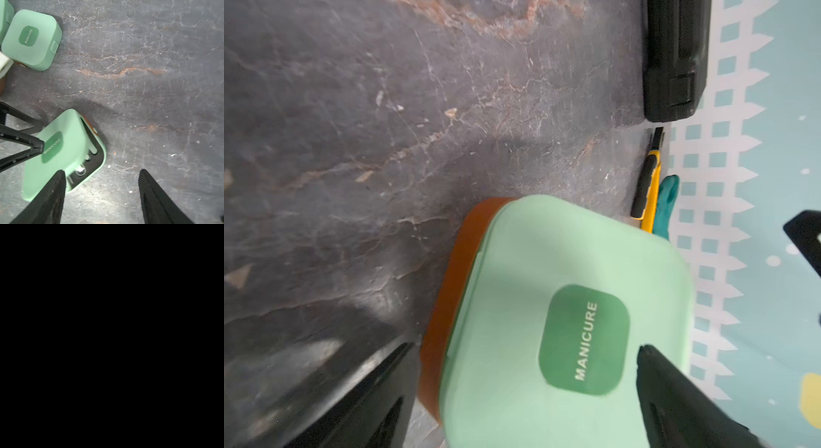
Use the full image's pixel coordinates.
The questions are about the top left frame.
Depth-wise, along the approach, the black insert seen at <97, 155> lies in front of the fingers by 0.11 metres.
